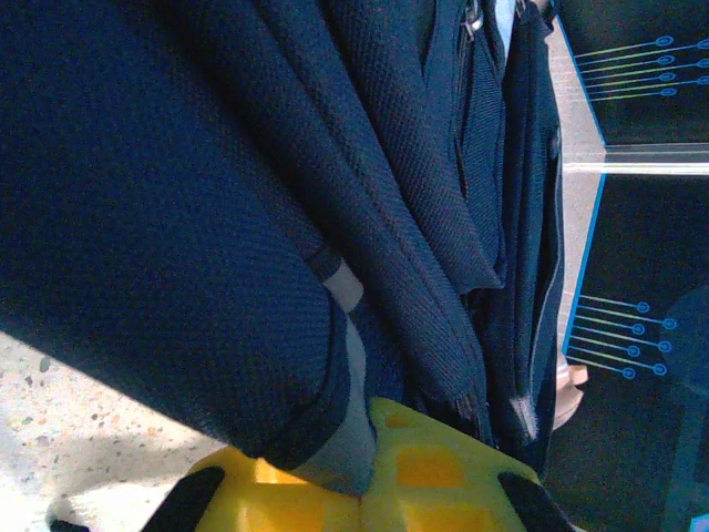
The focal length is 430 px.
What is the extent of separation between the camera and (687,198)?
71.2 centimetres

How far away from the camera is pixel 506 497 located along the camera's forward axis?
57 millimetres

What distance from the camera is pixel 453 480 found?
66mm

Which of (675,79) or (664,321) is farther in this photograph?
(664,321)

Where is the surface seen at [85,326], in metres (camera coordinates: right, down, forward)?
(-0.030, 0.007, 0.048)

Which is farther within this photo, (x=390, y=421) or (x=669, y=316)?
(x=669, y=316)

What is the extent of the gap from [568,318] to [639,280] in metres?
0.141

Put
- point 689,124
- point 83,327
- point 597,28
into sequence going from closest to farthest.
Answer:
point 83,327, point 597,28, point 689,124

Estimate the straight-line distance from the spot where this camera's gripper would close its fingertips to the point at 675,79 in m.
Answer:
0.689

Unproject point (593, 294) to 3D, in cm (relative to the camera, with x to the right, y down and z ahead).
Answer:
(42.6, 5.1, 76.4)

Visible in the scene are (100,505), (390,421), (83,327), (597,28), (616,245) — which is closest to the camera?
(83,327)

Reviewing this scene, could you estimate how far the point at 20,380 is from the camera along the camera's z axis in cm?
14.4

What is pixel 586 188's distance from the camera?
67.3cm

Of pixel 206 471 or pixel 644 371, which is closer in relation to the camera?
pixel 206 471

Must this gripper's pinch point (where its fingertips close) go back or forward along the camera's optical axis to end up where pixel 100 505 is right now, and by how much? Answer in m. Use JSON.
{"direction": "forward", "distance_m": 0.077}

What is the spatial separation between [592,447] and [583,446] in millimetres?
13

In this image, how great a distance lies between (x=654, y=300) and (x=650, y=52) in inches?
15.43

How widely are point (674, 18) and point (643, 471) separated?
635 mm

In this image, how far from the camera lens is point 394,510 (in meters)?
0.055

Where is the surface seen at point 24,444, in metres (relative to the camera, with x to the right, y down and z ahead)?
(-0.114, 0.062, 0.148)

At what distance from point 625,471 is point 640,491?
0.103 ft

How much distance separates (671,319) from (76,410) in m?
0.812

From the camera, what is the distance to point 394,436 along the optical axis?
0.073 m

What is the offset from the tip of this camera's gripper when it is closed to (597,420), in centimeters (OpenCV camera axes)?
(40.7, 22.6, 62.4)

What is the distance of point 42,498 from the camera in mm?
154

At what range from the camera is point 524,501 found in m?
0.056

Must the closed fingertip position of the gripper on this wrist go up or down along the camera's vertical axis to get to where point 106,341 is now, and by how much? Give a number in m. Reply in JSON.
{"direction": "up", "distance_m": 0.025}
